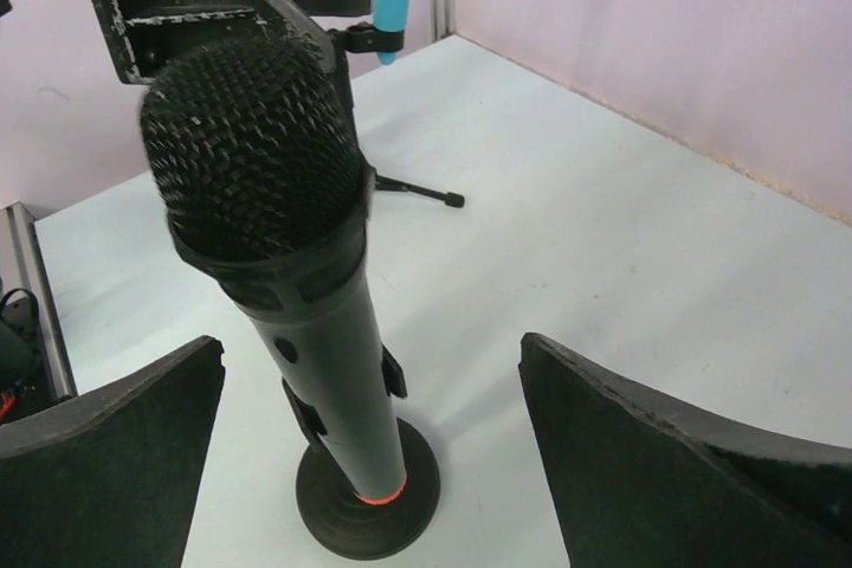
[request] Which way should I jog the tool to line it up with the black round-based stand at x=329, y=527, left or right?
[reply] left
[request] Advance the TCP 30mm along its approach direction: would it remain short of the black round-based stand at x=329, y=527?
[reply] nope
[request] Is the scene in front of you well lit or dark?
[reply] Well lit, with soft shadows.
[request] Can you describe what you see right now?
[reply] I see a grey microphone with a black mesh head standing upright on a round black base on a pale surface, with my two dark gripper fingers on either side in the foreground and some black equipment behind it.
